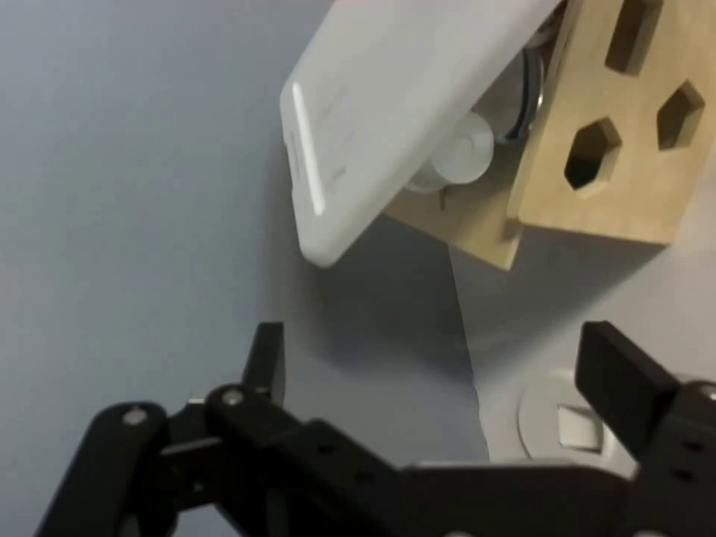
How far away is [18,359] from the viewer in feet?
1.19

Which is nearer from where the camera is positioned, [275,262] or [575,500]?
[575,500]

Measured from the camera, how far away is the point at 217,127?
468 millimetres

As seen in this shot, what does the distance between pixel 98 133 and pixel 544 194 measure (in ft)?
1.11

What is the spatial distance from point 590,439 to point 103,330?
347 mm

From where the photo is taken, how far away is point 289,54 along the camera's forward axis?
521mm

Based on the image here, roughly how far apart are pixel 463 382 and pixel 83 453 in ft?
1.43

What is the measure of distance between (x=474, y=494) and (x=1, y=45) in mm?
483

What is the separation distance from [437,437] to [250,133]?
1.023 ft

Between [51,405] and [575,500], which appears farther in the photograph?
[51,405]

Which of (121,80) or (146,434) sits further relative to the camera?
(121,80)

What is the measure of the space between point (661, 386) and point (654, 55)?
8.82 inches

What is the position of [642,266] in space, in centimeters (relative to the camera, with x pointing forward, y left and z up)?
(36.9, -18.6, 0.1)

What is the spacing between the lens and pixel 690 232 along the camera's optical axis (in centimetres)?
34.4

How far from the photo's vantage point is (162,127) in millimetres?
447

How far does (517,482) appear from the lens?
9.3 centimetres

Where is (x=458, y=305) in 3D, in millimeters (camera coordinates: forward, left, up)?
(522, -94, -35)

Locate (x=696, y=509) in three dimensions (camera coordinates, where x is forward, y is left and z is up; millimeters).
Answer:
(77, -46, -33)

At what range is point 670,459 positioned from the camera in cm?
9.0

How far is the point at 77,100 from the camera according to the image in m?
0.42

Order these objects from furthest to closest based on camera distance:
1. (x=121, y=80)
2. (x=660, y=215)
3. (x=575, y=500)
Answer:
(x=121, y=80) > (x=660, y=215) > (x=575, y=500)

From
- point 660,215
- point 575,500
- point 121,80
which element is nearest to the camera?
point 575,500

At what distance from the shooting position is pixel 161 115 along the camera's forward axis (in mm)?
449
